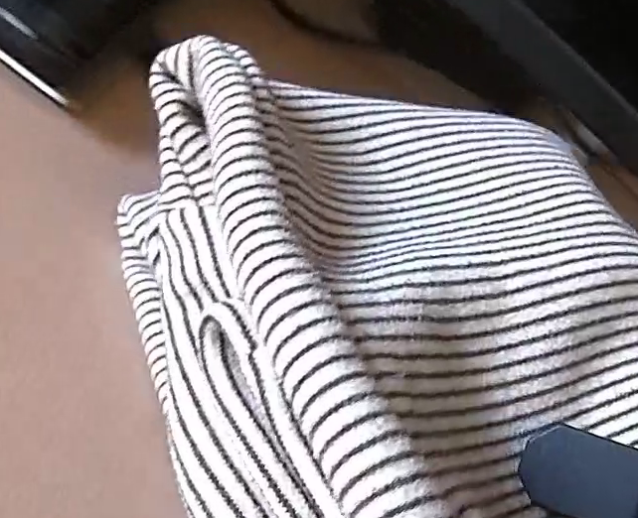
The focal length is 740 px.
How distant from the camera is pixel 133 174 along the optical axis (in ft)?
0.81

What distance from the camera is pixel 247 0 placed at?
1.172 feet

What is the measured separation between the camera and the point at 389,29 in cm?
40.6

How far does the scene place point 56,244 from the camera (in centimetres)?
21.5

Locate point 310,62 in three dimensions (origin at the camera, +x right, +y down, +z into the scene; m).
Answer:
(-0.006, -0.097, 0.357)

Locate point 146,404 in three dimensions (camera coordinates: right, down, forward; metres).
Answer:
(-0.048, 0.039, 0.200)

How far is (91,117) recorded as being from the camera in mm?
253

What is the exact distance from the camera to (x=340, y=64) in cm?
37.1

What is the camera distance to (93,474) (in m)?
0.18

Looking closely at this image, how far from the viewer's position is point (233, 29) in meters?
0.34

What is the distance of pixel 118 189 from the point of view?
0.24 m
